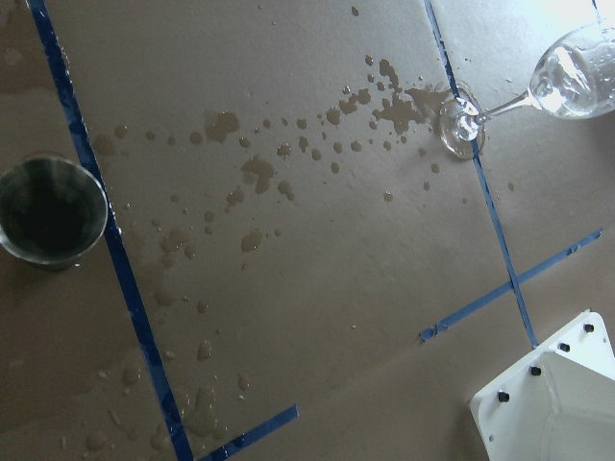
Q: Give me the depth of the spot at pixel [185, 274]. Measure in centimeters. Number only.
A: 33.9
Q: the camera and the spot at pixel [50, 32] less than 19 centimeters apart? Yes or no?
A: no
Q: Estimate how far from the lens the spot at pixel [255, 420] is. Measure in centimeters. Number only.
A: 35.0
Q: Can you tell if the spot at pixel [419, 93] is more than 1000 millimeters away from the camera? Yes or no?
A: no
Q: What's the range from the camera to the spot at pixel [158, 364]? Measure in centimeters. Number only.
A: 32.1
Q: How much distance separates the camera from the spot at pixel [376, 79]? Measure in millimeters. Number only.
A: 459
